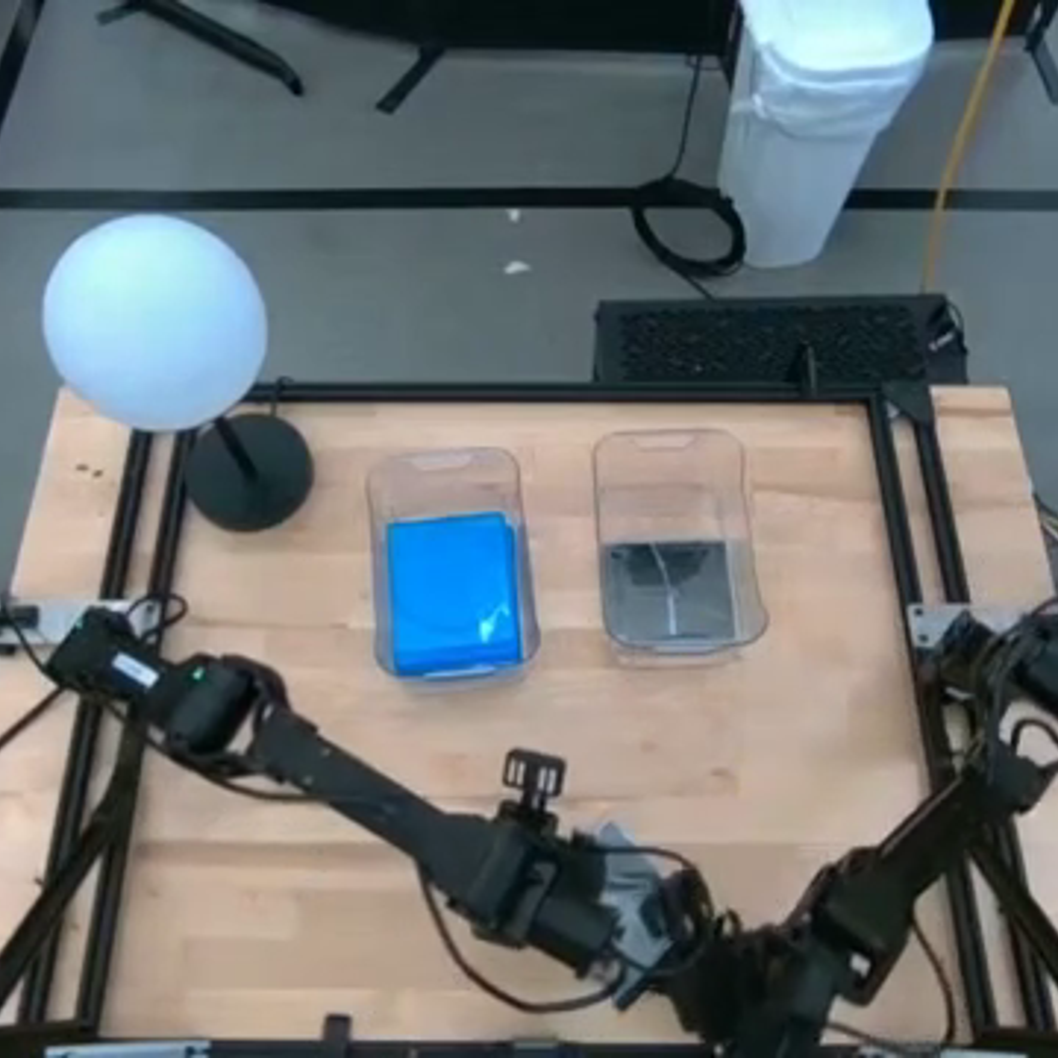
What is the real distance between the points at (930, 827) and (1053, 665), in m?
0.15
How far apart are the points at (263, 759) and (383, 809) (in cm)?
9.5
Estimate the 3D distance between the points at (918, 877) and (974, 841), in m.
0.06
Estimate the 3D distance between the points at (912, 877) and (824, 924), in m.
0.09
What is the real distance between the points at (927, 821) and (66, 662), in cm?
76.4
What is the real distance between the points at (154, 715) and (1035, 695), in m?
0.66
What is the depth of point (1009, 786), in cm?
64.2
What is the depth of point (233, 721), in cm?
72.9
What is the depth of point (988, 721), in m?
0.67
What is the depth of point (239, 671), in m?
0.74
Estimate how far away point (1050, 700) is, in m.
0.66
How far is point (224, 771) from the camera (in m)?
0.70
